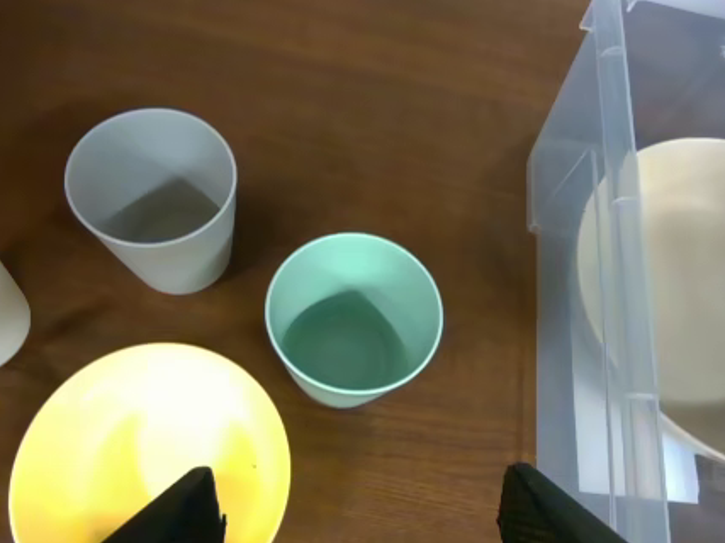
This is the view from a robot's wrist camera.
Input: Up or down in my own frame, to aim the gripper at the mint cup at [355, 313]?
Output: down
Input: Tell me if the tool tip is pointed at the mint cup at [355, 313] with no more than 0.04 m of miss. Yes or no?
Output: no
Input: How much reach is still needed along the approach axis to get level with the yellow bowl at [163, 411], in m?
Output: approximately 0.165 m
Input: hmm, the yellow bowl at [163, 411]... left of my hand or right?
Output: left
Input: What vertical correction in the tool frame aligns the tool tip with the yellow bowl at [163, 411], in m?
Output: 0.109 m down
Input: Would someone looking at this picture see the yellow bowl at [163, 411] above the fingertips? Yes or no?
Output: yes
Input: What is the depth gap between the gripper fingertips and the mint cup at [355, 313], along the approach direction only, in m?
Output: approximately 0.219 m
